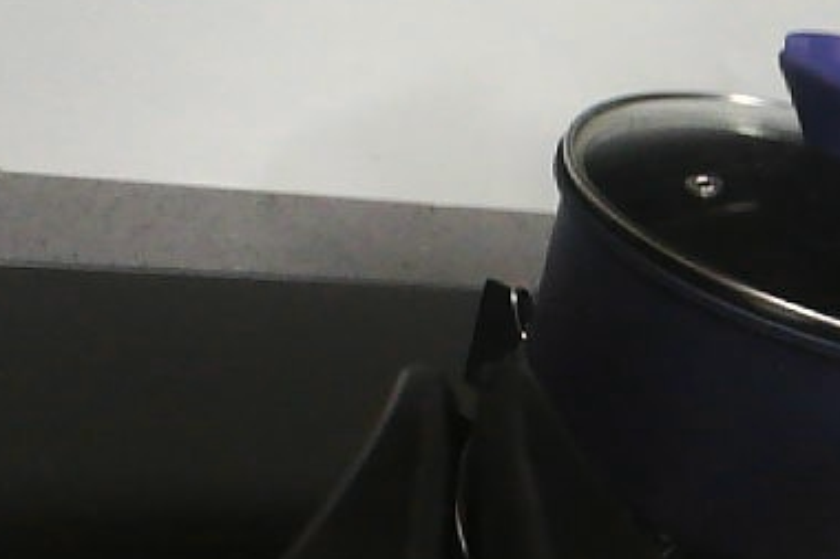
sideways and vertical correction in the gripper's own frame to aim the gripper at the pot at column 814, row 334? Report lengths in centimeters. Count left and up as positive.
(-8.8, -6.9)

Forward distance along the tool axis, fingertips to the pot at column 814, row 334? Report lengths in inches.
5.4

